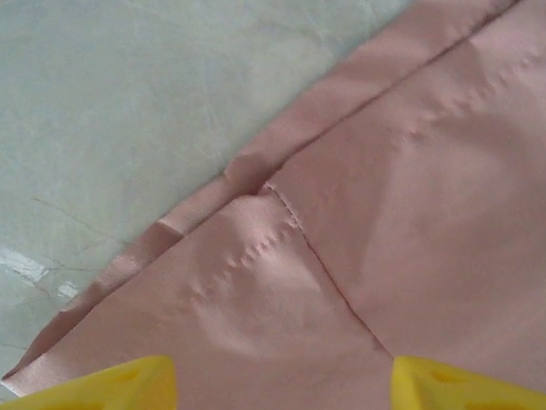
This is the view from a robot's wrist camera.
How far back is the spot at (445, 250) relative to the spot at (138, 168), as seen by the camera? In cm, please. 2.6 centimeters
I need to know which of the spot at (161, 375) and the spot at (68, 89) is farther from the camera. the spot at (68, 89)
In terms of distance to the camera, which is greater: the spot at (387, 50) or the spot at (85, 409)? the spot at (387, 50)
